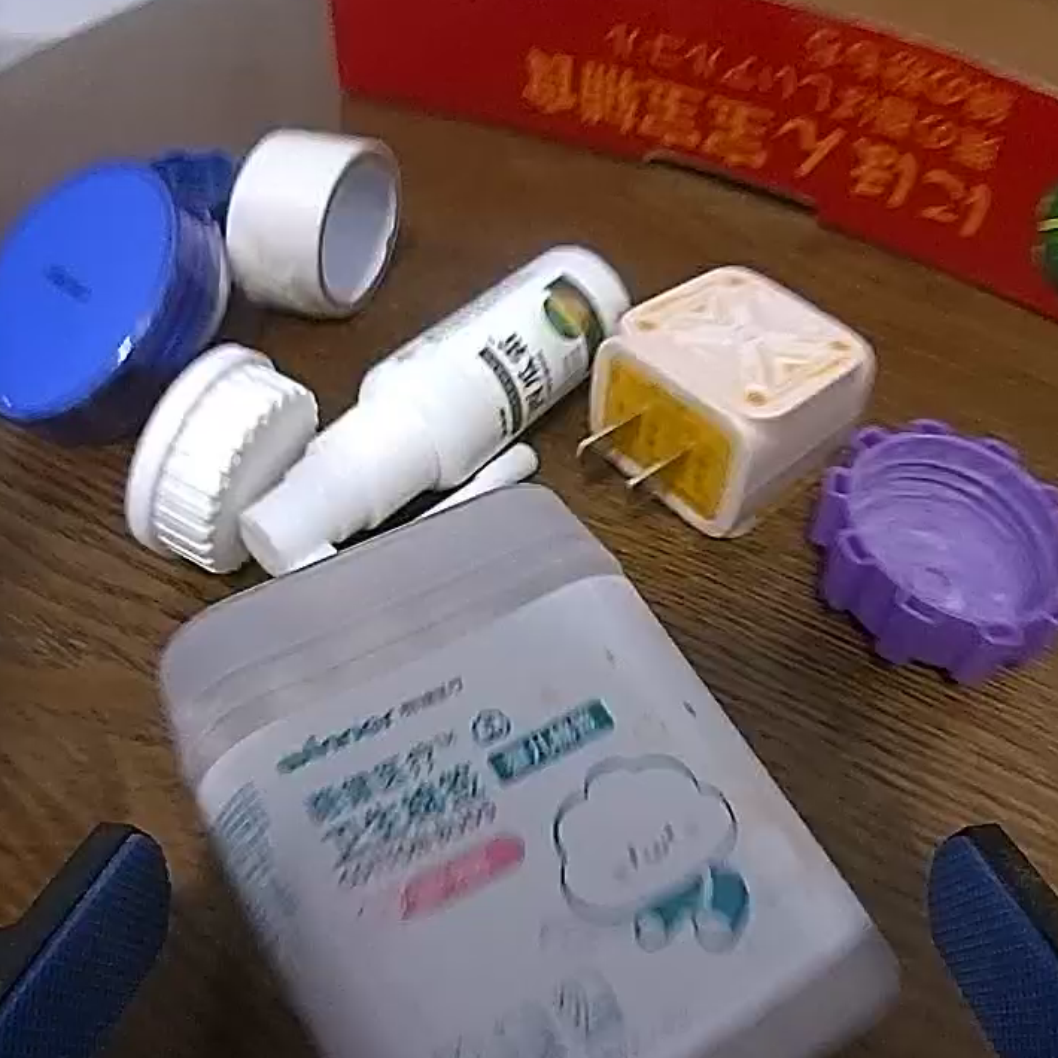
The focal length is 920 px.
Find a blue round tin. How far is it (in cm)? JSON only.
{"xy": [90, 310], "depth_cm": 17.1}
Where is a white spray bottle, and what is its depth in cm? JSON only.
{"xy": [462, 392], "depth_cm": 16.5}
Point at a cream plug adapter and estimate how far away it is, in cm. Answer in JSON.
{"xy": [738, 400], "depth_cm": 15.7}
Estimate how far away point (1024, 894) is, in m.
0.086
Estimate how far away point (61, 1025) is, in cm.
7.5
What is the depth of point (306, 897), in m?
0.090
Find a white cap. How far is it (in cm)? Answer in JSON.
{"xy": [216, 474], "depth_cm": 14.2}
